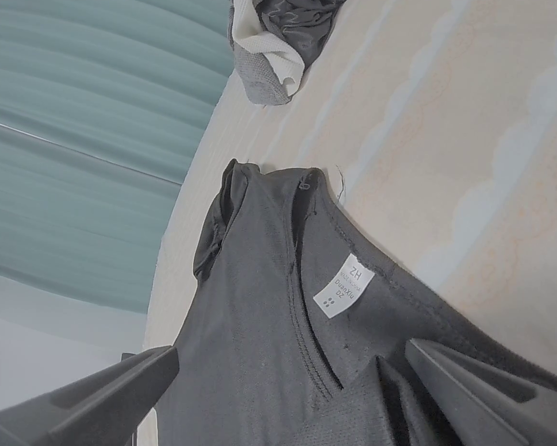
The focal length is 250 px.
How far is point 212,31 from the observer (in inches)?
48.11

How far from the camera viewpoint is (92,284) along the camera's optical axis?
1967 mm

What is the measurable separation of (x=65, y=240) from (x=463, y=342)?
241.6 cm

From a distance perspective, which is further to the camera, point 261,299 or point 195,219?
point 195,219

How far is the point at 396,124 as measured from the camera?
128 millimetres

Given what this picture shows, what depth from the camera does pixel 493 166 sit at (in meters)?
0.076

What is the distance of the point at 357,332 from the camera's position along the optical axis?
0.111 metres

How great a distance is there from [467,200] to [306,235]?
107mm

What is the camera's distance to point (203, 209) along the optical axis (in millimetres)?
541

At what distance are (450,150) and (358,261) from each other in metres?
0.069

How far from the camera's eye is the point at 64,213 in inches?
60.98

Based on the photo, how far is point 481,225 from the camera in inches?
3.01

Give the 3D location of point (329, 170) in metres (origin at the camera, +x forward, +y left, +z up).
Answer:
(0.173, -0.037, 0.037)

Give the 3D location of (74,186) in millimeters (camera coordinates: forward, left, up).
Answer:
(1470, 1453, 260)

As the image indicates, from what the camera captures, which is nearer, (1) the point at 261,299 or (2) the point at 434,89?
(2) the point at 434,89

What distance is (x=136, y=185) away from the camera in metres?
1.610

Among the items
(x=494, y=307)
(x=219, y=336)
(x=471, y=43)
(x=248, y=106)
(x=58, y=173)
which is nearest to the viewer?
(x=494, y=307)

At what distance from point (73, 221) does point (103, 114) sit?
880 mm

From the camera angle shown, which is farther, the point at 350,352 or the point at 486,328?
the point at 350,352

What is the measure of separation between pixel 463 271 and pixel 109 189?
1.970 meters

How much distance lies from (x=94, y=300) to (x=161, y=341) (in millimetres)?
2147

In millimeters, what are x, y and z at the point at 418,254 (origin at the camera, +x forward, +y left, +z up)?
(98, -60, -14)

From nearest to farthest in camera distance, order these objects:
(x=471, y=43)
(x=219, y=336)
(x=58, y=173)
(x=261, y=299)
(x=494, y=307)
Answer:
(x=494, y=307) < (x=471, y=43) < (x=261, y=299) < (x=219, y=336) < (x=58, y=173)
